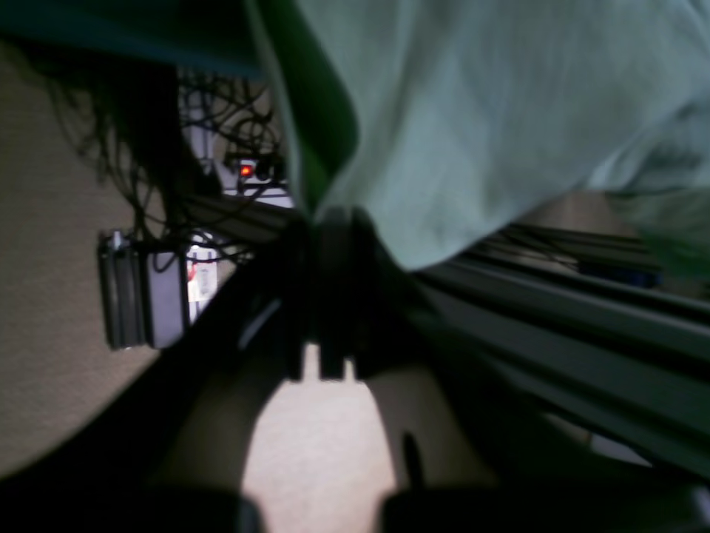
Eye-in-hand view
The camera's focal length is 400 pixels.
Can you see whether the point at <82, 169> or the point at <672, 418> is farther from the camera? point at <82, 169>
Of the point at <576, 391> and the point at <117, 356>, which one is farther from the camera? point at <117, 356>
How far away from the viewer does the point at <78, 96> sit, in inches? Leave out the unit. 25.0
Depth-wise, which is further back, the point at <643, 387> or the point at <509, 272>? point at <509, 272>
